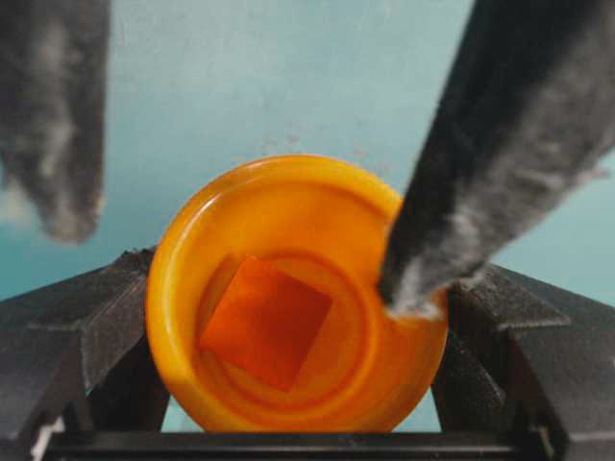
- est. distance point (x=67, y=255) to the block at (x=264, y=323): 12 centimetres.
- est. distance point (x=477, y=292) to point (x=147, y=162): 15 centimetres.
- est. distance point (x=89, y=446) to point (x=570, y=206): 21 centimetres.
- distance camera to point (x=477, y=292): 10 centimetres.
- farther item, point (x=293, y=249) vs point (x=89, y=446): Point (x=293, y=249).
